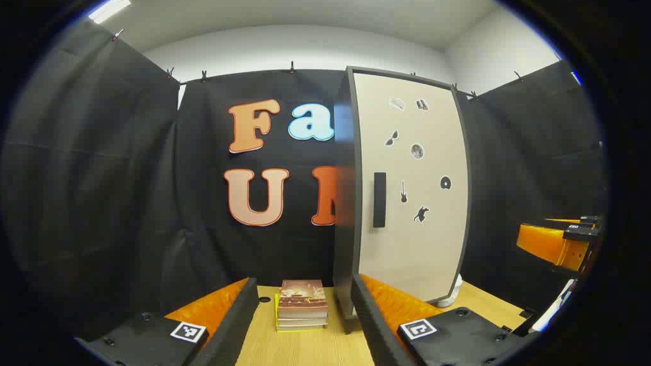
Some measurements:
the spot at (156, 108) camera depth - 69 centimeters
the spot at (290, 295) farther than the tall cabinet at (411, 192) by - 15 centimeters
d(the spot at (287, 47), the spot at (405, 108)) - 127 centimeters
